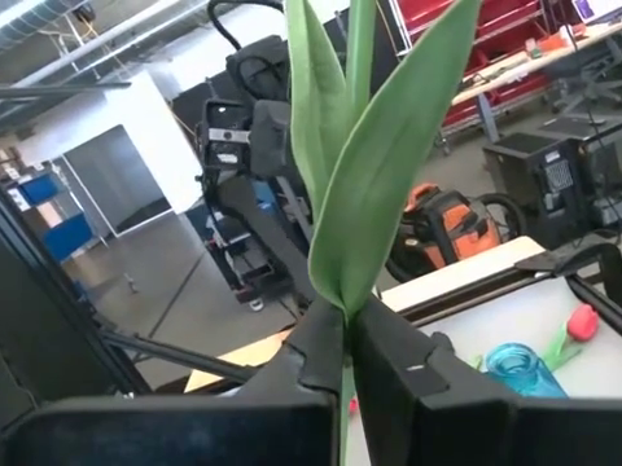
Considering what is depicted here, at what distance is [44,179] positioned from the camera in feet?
13.175

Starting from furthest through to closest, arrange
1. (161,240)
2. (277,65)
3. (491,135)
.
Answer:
1. (161,240)
2. (491,135)
3. (277,65)

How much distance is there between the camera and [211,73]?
443.2cm

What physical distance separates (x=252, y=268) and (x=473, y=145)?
2.335 meters

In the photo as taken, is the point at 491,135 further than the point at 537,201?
Yes

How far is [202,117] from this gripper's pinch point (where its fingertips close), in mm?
293

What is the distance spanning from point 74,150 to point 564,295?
489.2 cm

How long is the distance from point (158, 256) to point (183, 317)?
5.884 ft

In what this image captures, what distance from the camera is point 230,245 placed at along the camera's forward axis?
280.4cm

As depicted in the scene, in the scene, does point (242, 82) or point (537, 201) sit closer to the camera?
point (242, 82)

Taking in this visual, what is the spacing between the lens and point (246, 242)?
2820mm

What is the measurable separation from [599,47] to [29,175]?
512.5cm

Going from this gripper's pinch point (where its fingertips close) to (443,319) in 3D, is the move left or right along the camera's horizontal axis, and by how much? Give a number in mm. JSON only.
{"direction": "right", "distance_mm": 201}

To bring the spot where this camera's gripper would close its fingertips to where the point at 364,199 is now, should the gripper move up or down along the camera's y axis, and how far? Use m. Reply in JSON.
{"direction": "up", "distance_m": 0.026}

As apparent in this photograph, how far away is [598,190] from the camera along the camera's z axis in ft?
6.407

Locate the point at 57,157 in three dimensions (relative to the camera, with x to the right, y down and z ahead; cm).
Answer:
(-270.4, -80.8, 443.5)

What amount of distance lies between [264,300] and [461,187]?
1662 millimetres

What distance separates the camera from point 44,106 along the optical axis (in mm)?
4381

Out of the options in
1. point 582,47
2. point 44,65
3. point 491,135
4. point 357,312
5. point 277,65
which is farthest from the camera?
point 44,65

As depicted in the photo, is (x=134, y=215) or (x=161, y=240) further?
(x=161, y=240)

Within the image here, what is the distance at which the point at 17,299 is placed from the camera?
2.389 meters

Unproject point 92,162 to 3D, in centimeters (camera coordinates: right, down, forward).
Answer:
(-234.0, -75.5, 446.2)

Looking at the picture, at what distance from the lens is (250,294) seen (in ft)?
9.652

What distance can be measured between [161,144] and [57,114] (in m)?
1.093

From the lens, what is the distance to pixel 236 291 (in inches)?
115.95

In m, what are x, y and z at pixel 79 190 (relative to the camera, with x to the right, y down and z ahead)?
(-2.496, -0.453, 4.490)

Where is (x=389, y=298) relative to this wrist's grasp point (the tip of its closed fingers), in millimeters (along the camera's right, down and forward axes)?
(139, 106, 691)
